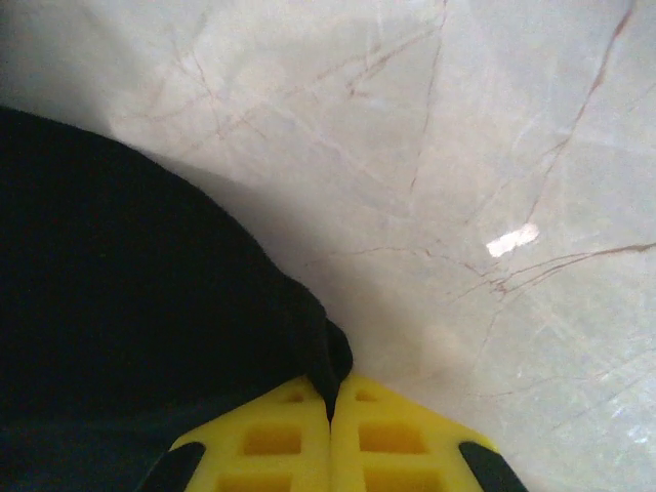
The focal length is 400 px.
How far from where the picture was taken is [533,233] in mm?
81

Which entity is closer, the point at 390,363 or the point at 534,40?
the point at 534,40

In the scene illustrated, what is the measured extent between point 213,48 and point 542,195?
0.068 meters

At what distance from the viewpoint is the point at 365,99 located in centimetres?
7.5

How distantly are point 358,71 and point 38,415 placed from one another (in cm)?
11.5

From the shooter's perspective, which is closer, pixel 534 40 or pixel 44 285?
pixel 534 40

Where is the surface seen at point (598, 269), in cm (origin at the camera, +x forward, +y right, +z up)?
(8.3, 5.7, -0.4)

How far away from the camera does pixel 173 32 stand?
7.3 cm

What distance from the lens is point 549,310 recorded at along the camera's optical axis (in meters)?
0.087

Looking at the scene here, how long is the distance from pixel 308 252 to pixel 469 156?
0.123 feet

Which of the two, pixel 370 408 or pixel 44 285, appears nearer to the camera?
pixel 370 408

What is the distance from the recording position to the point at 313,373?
8.5cm

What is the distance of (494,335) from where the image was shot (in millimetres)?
90

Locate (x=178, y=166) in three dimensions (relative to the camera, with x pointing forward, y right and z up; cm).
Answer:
(8.2, -2.9, 1.6)

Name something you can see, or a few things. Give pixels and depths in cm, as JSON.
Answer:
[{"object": "black shirt", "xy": [123, 287], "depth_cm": 9.4}]

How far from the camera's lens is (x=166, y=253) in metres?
0.090

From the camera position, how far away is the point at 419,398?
0.097 meters

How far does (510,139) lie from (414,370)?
55 millimetres
